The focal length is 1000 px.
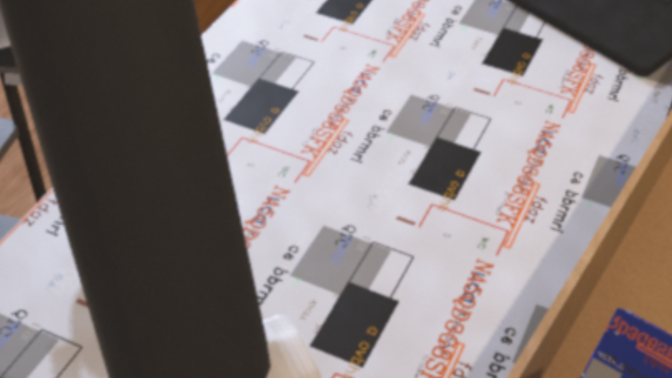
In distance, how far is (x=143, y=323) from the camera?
43.4 cm

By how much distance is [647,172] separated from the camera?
0.717 meters

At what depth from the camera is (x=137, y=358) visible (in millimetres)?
443

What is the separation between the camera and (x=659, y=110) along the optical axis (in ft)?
2.798

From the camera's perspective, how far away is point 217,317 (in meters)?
0.442
